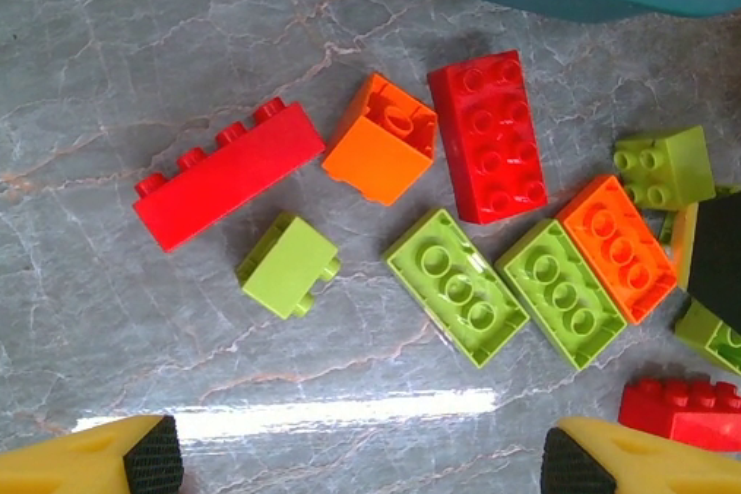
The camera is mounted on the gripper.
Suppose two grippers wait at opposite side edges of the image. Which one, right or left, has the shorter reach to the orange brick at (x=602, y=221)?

right

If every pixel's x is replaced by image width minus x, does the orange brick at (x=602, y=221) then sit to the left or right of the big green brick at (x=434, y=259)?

left

